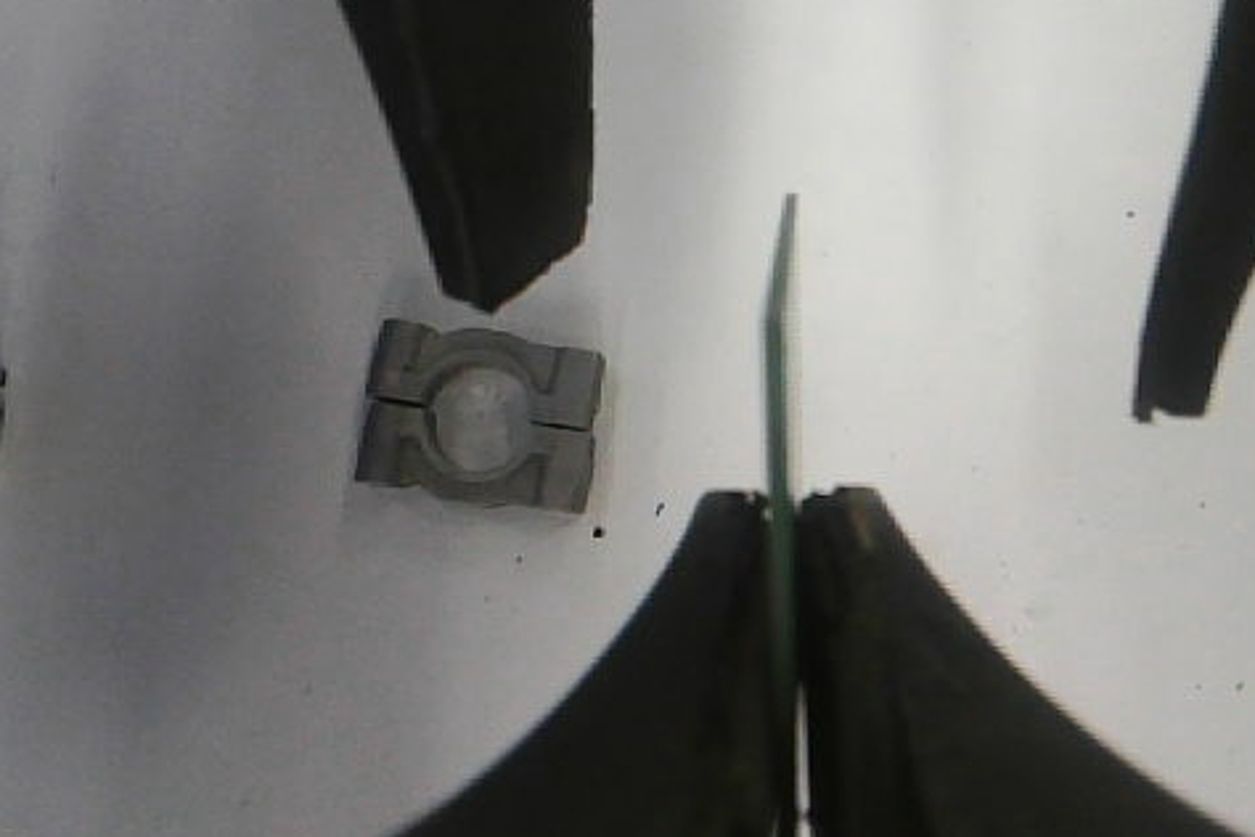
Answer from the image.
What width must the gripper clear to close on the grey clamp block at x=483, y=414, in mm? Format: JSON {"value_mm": 50}
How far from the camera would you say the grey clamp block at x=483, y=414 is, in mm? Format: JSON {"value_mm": 306}
